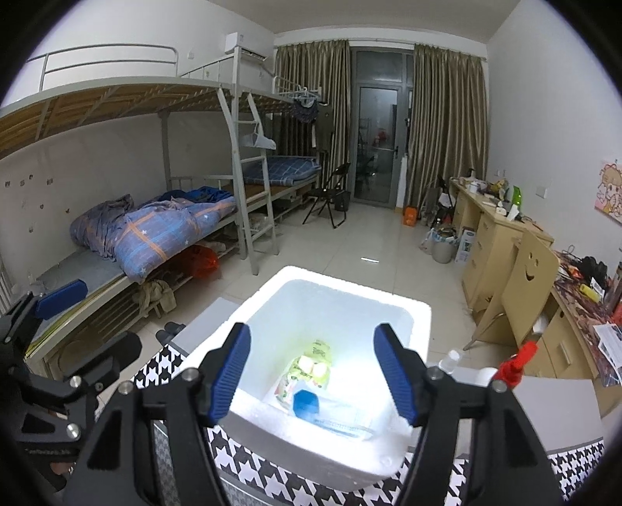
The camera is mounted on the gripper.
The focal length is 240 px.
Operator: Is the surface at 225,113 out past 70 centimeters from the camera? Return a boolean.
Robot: True
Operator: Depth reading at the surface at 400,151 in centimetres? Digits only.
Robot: 314.4
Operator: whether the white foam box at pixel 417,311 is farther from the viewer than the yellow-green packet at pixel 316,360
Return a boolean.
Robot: False
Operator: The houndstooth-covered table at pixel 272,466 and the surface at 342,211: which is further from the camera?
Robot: surface at 342,211
